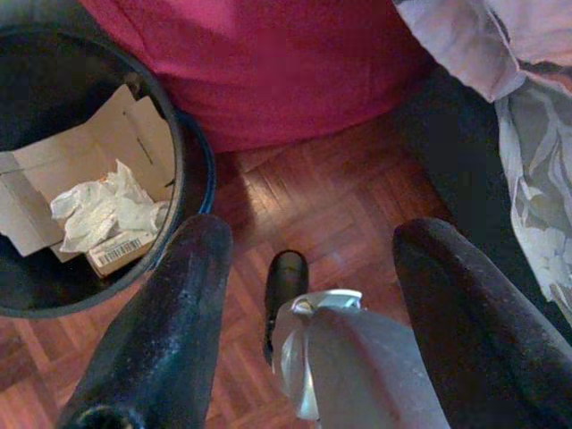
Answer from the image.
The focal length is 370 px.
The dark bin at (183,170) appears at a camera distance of 0.372 m.
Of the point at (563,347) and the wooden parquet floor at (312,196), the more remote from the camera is the wooden parquet floor at (312,196).
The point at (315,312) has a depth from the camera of 0.263 m.
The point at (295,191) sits 0.636 m from the camera.
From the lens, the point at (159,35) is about 0.312 m away.
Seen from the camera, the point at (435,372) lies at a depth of 0.081 m.
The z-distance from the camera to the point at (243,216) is 0.633 m.
